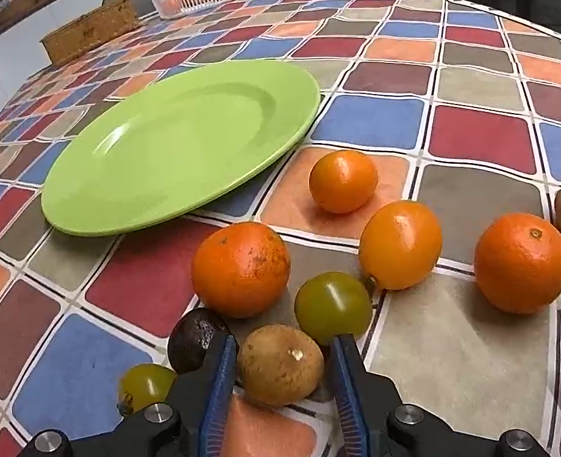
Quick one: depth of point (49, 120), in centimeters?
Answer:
44.9 centimetres
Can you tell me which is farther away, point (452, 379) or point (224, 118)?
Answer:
point (224, 118)
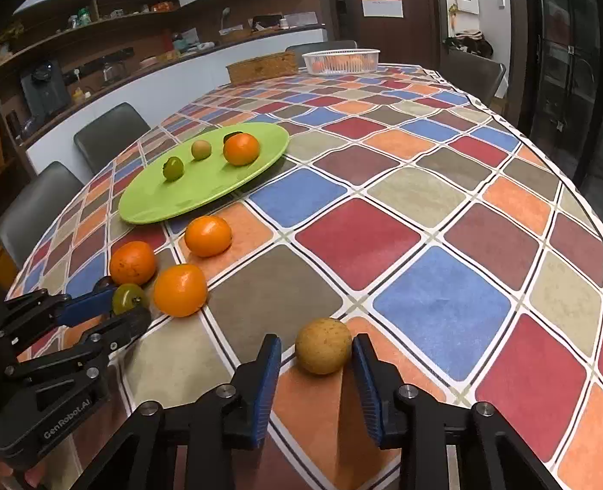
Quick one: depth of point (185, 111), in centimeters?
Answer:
72.4 centimetres
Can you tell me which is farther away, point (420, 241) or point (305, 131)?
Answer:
point (305, 131)
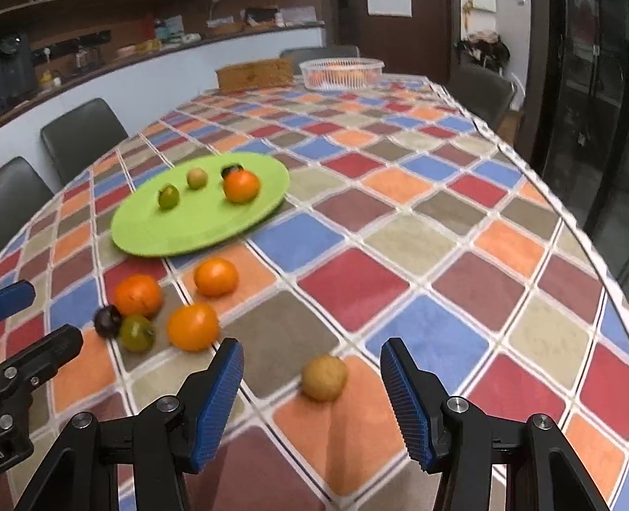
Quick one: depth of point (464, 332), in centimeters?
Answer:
19.7 centimetres
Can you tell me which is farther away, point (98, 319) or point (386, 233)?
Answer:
point (386, 233)
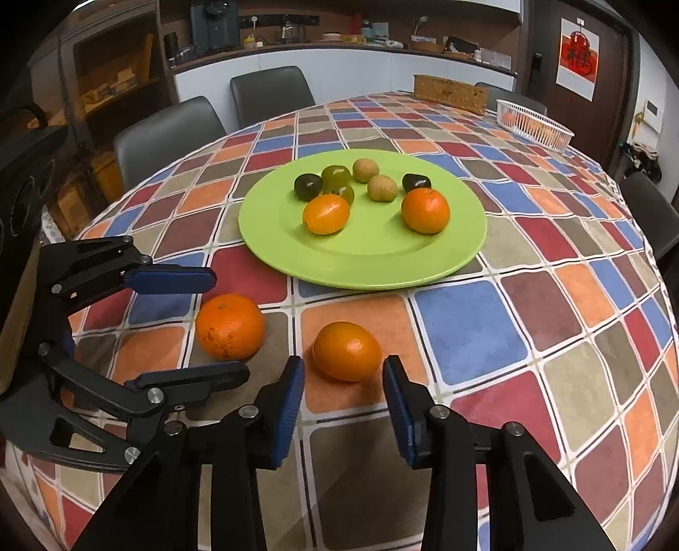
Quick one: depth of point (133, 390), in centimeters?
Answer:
7.4 centimetres
